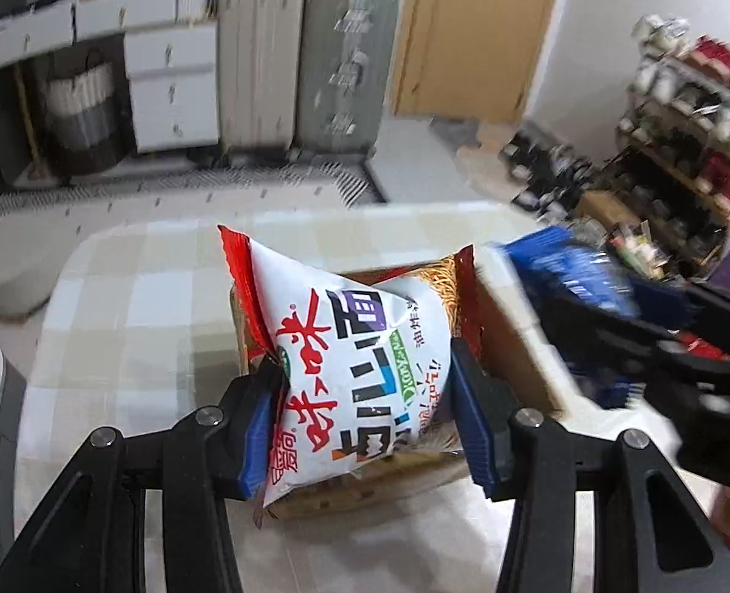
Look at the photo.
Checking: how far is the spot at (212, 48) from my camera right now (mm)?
It's roughly 1163 mm from the lens.
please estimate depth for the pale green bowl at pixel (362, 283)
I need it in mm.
I can't tell, because I don't see any pale green bowl.
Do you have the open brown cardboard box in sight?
Yes.
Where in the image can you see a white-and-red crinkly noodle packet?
(348, 366)
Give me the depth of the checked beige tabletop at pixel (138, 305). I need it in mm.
Around 410 mm.
